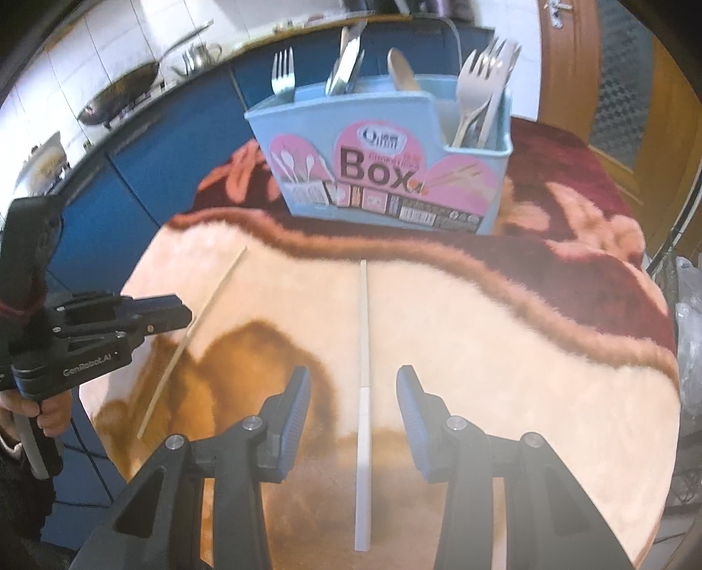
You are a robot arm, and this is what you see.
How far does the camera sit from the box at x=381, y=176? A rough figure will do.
17 centimeters

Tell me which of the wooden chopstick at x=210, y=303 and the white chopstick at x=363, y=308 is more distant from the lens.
the wooden chopstick

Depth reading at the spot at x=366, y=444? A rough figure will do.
12 centimeters

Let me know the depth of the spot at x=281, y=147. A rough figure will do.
17 centimeters

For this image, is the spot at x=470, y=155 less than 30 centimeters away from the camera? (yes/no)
yes

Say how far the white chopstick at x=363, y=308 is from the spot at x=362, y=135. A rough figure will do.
11 centimeters

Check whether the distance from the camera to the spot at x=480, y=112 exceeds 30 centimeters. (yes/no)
no

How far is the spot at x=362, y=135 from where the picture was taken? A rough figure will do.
14 centimeters

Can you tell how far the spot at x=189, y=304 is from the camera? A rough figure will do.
20 centimeters

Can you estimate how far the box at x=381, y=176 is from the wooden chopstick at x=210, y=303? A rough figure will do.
16 centimeters

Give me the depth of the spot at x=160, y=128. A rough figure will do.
43 centimeters

